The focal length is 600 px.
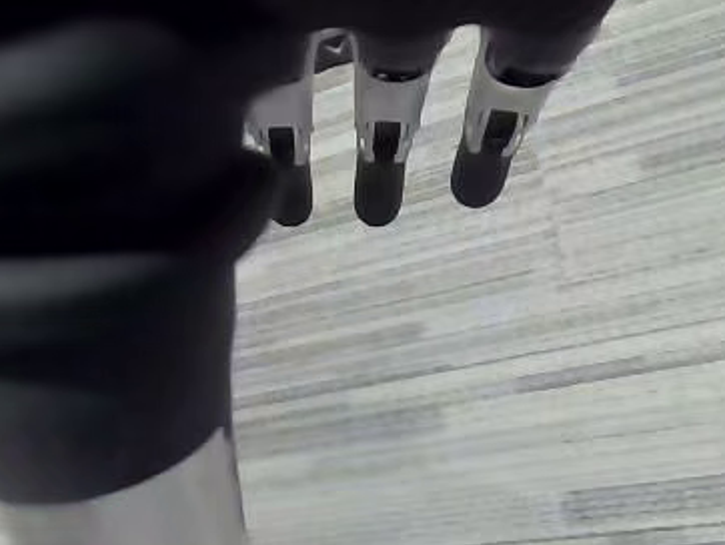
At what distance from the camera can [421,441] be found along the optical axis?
0.64 metres

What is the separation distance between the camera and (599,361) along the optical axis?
62.1cm

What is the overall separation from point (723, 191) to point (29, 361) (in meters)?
0.74

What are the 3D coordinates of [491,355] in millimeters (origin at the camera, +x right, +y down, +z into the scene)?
(139, 91, 656)

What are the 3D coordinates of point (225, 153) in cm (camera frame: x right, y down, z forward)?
(-1.1, -1.0, 5.1)

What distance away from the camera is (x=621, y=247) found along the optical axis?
66.9 centimetres

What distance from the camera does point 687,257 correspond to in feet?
2.11

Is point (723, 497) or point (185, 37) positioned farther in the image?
point (723, 497)

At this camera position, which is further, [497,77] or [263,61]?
[497,77]

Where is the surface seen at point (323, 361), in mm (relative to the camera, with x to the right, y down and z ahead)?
(-48, 108, 724)

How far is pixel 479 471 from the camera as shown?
0.60 meters

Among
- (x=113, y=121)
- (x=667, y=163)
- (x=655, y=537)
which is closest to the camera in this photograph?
(x=113, y=121)

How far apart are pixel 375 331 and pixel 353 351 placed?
0.04 metres

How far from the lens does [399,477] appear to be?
0.63 m

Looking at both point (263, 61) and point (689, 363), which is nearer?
point (263, 61)

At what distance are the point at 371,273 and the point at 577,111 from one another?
309 millimetres

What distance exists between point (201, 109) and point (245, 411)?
0.72 meters

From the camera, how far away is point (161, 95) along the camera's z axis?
4.5 centimetres

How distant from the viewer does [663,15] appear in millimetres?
793

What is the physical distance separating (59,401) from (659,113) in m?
0.79

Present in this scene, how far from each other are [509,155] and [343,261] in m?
0.62

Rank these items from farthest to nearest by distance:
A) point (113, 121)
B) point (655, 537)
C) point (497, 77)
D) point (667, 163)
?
point (667, 163), point (655, 537), point (497, 77), point (113, 121)

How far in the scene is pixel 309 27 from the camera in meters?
0.06
